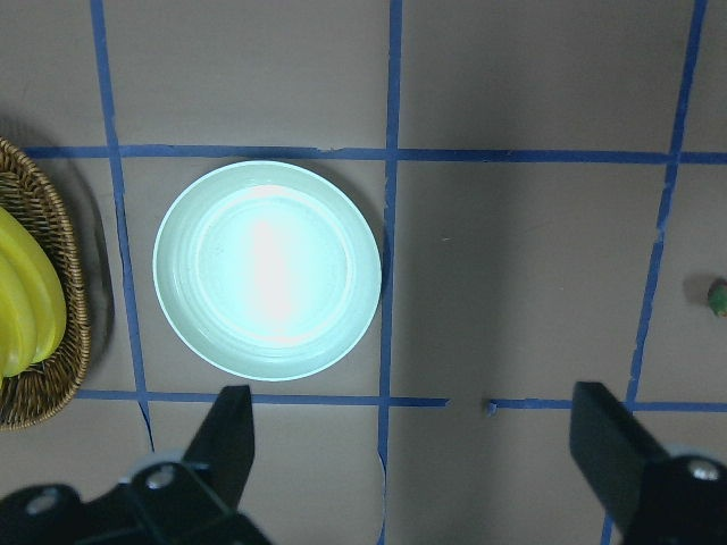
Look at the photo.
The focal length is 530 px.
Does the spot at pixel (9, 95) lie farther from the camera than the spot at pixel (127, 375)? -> No
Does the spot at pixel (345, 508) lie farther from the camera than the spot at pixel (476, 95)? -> Yes
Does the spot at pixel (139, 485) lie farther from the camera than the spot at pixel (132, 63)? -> No
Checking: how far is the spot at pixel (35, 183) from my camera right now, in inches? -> 17.1in.
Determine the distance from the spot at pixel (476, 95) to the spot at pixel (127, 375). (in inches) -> Somewhere around 16.2in.
